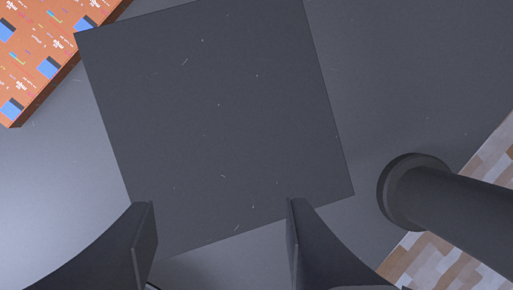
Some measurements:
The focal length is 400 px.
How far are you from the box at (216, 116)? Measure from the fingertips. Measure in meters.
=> about 0.209 m
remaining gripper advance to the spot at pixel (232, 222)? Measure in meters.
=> about 0.173 m
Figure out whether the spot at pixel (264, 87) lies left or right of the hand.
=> right
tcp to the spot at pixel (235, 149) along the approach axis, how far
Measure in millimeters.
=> about 196 mm
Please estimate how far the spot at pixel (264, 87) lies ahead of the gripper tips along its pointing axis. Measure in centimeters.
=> about 21.7 cm
